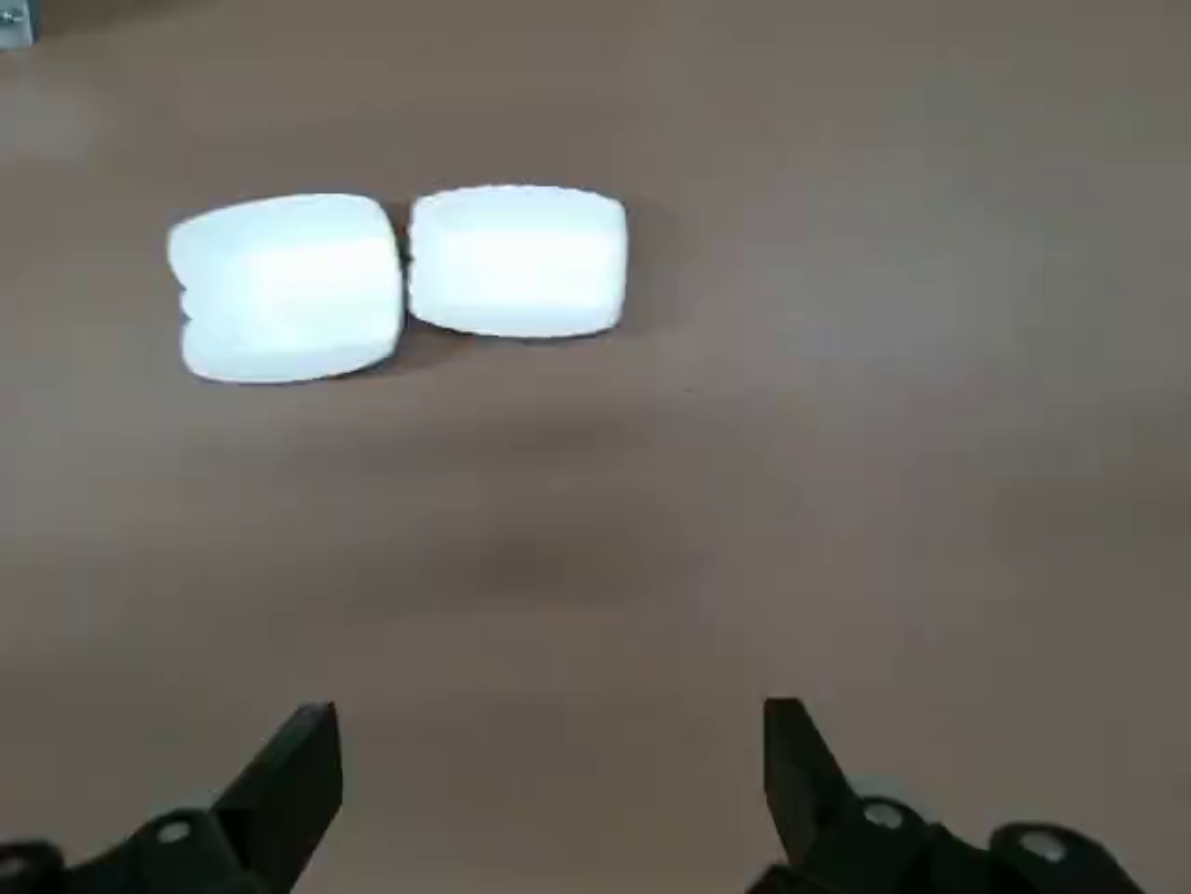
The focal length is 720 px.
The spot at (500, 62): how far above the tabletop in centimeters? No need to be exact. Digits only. 0
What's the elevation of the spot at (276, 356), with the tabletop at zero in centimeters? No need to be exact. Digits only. 4
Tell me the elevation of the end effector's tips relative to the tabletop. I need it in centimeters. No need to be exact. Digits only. 33
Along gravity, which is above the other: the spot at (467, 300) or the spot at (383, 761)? spot at (467, 300)
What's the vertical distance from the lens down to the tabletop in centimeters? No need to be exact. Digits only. 47
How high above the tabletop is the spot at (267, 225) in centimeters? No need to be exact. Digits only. 4
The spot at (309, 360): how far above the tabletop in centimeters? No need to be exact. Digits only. 3
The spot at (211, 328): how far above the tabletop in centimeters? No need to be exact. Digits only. 4
